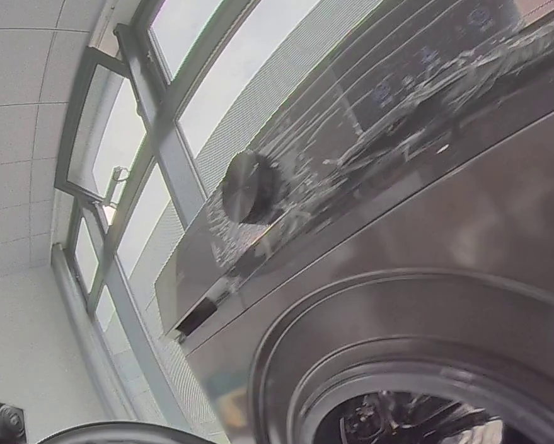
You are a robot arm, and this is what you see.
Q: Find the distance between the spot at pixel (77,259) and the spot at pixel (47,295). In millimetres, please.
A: roughly 556 millimetres
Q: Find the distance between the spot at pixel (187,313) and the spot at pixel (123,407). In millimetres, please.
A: roughly 3629 millimetres
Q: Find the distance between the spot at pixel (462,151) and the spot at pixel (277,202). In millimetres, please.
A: roughly 137 millimetres
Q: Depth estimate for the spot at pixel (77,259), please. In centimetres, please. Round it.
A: roughly 376 centimetres
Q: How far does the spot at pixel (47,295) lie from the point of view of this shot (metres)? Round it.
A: roughly 3.54 metres
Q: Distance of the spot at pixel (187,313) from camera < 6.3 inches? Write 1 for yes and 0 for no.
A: 0
